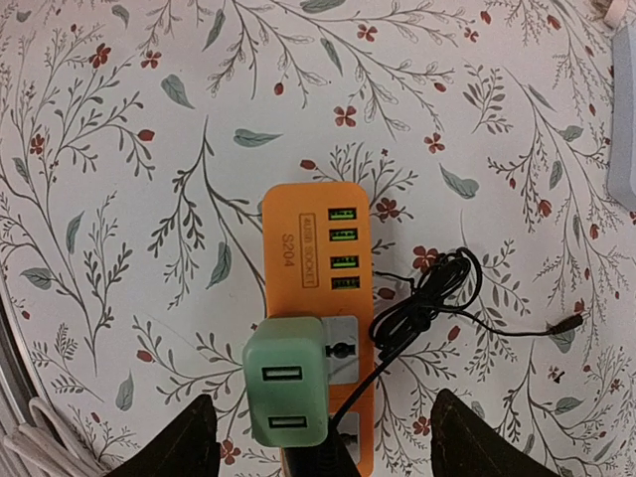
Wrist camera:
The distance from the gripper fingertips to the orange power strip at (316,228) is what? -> About 8.2 cm
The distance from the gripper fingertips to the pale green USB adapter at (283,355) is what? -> About 2.2 cm
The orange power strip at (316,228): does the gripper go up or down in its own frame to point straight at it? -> Up
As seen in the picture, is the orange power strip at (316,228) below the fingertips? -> No
